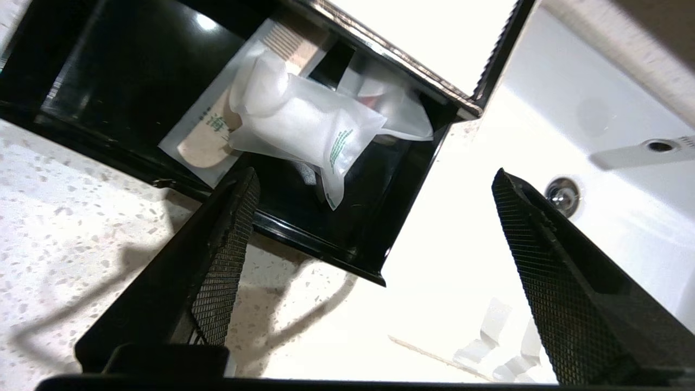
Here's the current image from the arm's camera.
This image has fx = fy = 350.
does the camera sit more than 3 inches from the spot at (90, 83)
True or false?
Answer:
True.
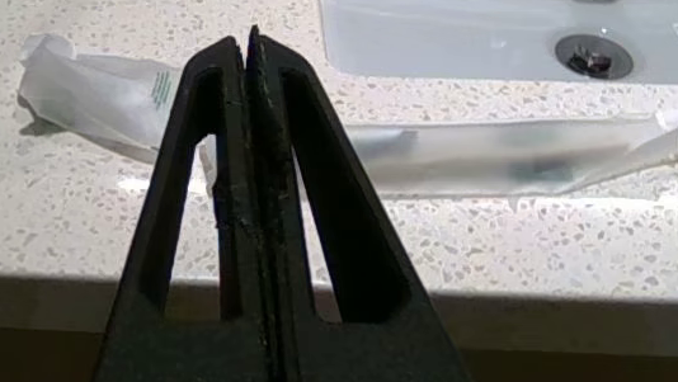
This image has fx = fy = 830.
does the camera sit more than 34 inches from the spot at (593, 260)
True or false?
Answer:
False.
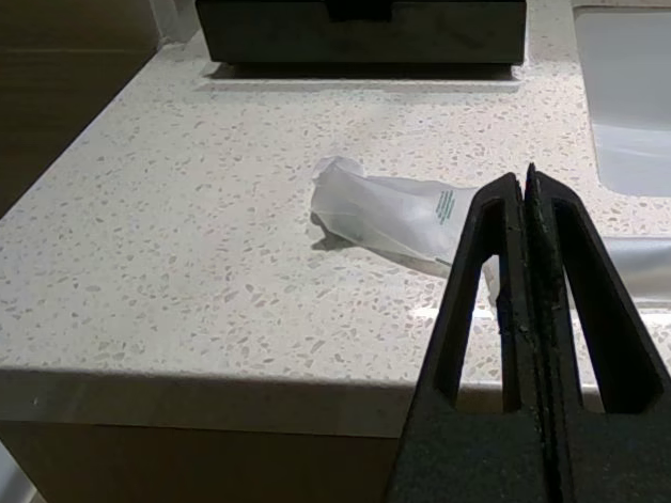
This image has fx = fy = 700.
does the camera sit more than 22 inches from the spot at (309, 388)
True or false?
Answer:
False.
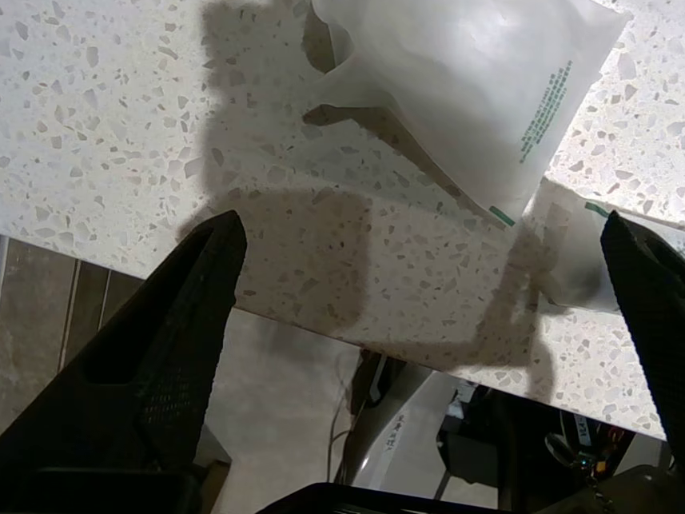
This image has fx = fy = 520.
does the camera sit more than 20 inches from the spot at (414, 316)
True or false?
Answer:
False.
